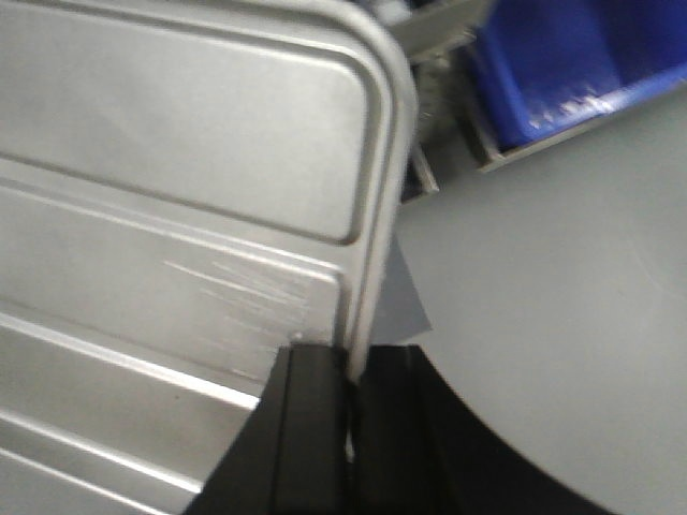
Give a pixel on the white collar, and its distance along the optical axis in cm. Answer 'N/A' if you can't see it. N/A
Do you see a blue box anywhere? yes
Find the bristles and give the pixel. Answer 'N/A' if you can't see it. N/A
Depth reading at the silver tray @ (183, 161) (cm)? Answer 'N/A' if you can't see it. About 12 cm from the camera.
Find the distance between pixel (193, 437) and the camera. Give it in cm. 15 cm, roughly.
